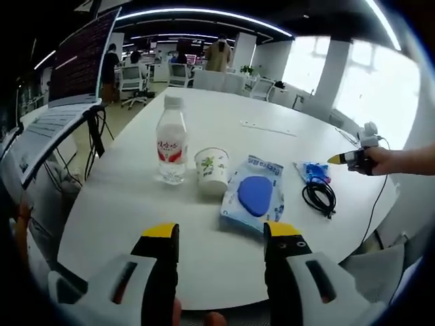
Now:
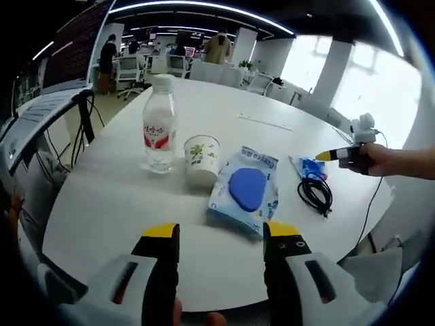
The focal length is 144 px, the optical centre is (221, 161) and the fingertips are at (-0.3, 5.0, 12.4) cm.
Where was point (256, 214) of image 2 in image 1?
[264, 219]
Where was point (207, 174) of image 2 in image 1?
[218, 185]
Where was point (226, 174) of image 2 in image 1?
[235, 182]
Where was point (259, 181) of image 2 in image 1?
[266, 188]
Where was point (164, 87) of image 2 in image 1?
[175, 106]
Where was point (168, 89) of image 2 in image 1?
[180, 107]
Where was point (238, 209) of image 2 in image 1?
[248, 215]
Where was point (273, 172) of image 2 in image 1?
[279, 179]
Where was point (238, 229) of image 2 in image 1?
[248, 233]
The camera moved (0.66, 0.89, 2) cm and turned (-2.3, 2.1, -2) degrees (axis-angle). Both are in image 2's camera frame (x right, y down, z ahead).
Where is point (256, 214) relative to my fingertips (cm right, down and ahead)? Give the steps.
Match in image 1: (264, 219)
Lens distortion: small
With the camera's turn undone = (264, 219) rotated by (2.3, -2.1, 2) degrees = (256, 213)
Shift in y = 213 − 214 = -1 px, too small to triangulate
Depth ≈ 23.3 cm
Right of the camera ≈ 6.1 cm
Down from the camera ≈ 9.2 cm
Offset = (right, down, depth) − fingertips = (6.1, 9.2, 23.3) − (-0.3, 5.0, 12.4) = (6.4, 4.2, 10.9) cm
If I closed now, would that point be between the fingertips? no
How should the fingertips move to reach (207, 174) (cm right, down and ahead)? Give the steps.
Match in image 1: (218, 185)
Lens distortion: small
With the camera's turn undone = (218, 185) rotated by (2.3, -2.1, 2) degrees = (212, 179)
Shift in x = 212 − 207 = 5 px, too small to triangulate
Depth ≈ 23.2 cm
Right of the camera = (x − centre x) × depth / focal length = (207 − 221) × 23.2 / 144 = -2.3 cm
Down from the camera = (y − centre y) × depth / focal length = (174 − 161) × 23.2 / 144 = 2.1 cm
Offset = (right, down, depth) − fingertips = (-2.3, 2.1, 23.2) − (-0.3, 5.0, 12.4) = (-2.0, -2.9, 10.8) cm
If I closed now, would that point be between the fingertips? no
